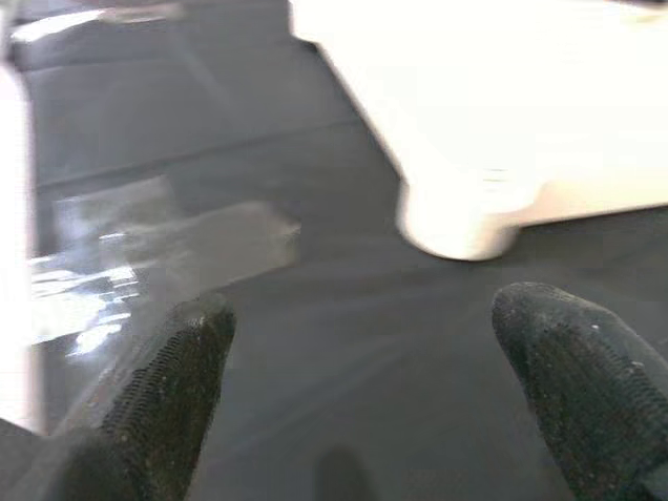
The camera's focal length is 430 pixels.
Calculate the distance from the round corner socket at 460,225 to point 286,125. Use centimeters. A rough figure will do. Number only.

16

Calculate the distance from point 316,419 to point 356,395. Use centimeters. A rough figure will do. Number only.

2

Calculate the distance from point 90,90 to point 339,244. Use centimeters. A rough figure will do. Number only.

24

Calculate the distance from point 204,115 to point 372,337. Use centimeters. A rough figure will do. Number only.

22

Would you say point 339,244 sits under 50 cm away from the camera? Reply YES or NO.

YES

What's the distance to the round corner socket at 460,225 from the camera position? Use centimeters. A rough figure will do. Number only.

22

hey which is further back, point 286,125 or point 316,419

point 286,125

